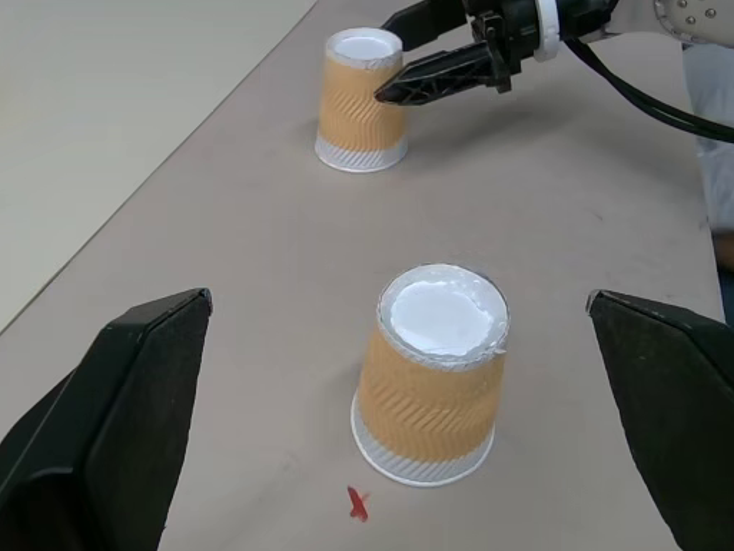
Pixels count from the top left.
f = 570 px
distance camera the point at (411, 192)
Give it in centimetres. Estimated at 40.7cm.
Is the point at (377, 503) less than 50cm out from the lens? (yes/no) Yes.
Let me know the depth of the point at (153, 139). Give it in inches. 17.5in.
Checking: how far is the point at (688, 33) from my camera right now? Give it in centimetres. 35.0cm, roughly.
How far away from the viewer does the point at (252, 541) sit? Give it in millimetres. 237mm from the camera.
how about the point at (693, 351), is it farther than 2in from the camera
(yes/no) Yes.
